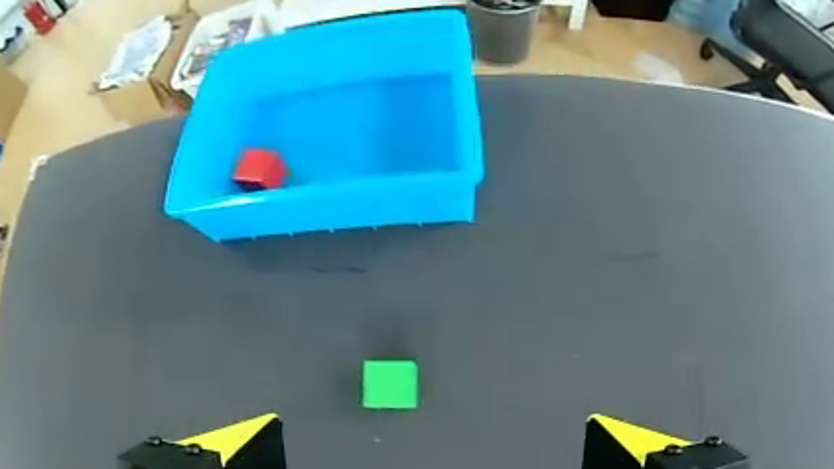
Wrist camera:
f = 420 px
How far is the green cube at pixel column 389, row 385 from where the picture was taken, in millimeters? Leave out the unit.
243

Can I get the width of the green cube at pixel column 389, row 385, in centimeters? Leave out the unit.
3.5

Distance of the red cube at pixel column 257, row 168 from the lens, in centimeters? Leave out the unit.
29.3

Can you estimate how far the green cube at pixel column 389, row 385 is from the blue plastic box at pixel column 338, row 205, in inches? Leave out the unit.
4.7

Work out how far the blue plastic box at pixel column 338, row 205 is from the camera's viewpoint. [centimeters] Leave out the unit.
26.5

